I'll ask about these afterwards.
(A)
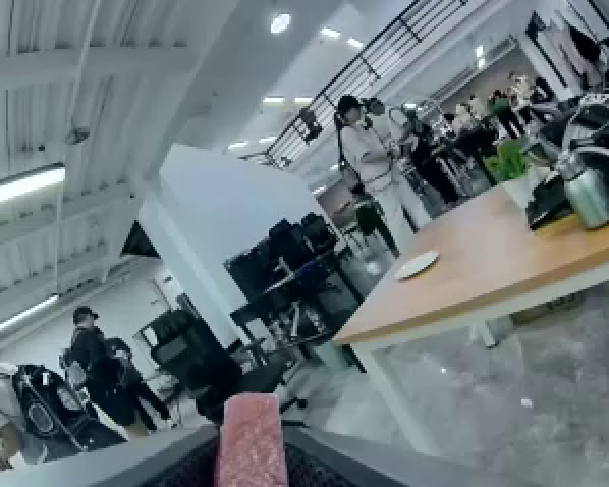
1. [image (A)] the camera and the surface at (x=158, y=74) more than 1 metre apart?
yes
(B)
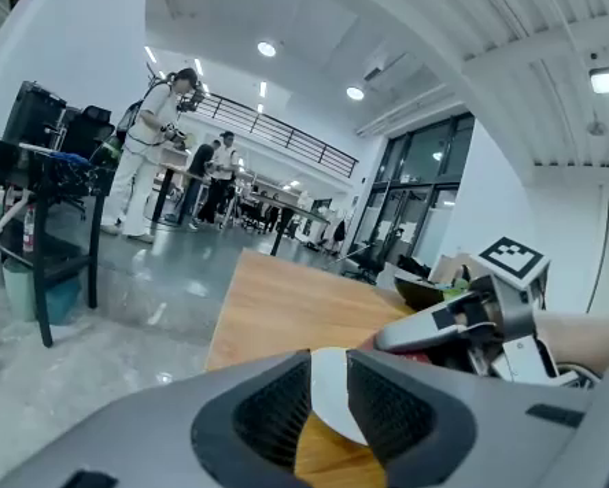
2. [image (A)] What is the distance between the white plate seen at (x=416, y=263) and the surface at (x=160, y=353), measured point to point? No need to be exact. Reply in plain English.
Close to 1.8 metres.
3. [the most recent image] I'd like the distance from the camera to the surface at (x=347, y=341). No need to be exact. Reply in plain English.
I'd estimate 0.3 metres.
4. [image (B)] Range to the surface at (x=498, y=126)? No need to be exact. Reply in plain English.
Depth: 1.5 metres.
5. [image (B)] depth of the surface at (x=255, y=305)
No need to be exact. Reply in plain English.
I'd say 0.4 metres.
